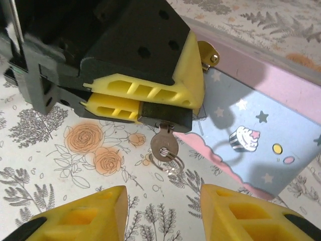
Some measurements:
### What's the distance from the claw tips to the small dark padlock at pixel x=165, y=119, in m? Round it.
0.04 metres

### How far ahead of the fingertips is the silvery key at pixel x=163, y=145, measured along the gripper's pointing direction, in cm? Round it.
2 centimetres

